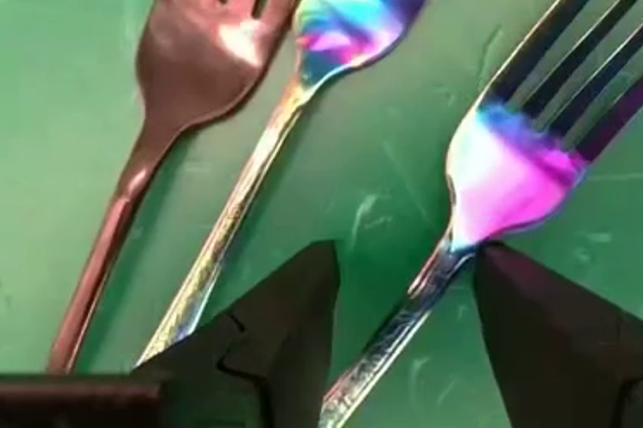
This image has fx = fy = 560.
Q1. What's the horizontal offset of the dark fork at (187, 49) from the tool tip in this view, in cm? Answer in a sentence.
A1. The lateral move that lines the hand up with the dark fork at (187, 49) is 4.3 cm left.

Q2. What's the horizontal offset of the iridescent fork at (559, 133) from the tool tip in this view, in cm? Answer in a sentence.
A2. The lateral move that lines the hand up with the iridescent fork at (559, 133) is 2.7 cm right.

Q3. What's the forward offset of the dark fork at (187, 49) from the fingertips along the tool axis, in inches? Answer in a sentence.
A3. Depth-wise, along the approach, the dark fork at (187, 49) lies in front of the fingers by 0.5 in.

